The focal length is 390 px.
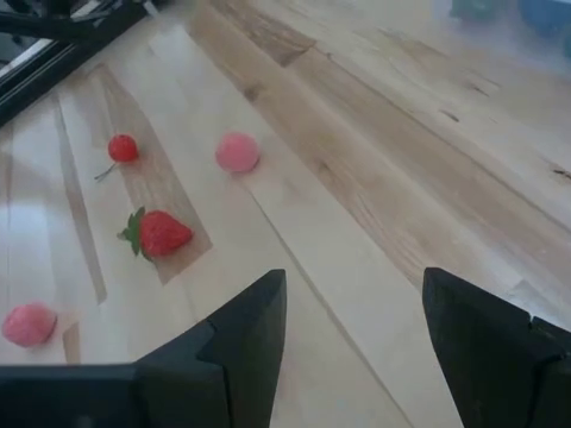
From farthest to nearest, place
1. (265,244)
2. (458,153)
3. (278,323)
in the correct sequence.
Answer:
1. (265,244)
2. (458,153)
3. (278,323)

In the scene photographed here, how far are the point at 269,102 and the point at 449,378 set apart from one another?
28.6 centimetres

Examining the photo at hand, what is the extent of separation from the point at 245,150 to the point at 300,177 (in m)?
0.05

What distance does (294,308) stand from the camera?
9.05 inches

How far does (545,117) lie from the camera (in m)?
0.22

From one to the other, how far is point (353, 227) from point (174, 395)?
20.3 cm

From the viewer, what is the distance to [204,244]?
286 millimetres

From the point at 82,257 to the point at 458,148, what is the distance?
306mm

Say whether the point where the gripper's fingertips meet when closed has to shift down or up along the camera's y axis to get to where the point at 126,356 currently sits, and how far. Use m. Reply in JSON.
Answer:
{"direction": "down", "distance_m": 0.076}

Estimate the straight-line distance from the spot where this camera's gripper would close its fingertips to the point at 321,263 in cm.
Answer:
12.9

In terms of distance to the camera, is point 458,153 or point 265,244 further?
point 265,244

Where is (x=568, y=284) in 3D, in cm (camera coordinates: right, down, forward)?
(13.5, 3.4, 17.2)

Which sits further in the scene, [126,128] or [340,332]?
[126,128]

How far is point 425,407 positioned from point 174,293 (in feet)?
0.58

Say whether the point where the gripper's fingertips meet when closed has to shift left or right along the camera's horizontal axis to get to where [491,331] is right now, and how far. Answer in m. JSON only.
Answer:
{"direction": "right", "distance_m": 0.018}

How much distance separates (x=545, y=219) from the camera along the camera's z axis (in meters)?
0.19

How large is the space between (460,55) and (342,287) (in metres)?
0.19

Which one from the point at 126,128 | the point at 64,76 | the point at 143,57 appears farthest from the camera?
the point at 64,76

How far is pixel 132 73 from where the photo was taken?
18.42 inches

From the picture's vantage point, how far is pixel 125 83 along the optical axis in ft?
1.51

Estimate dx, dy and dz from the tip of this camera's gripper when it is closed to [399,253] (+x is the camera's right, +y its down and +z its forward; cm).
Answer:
(4.5, 0.4, 11.0)

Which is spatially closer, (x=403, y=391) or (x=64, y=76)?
(x=403, y=391)

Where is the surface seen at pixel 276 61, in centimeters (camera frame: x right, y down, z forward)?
(-0.8, -14.1, 36.0)

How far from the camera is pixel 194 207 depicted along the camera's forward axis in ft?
1.02

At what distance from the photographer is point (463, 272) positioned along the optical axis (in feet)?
0.65

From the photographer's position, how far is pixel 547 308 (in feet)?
0.56

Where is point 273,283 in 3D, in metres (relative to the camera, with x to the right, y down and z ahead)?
(-0.003, 0.017, 0.095)
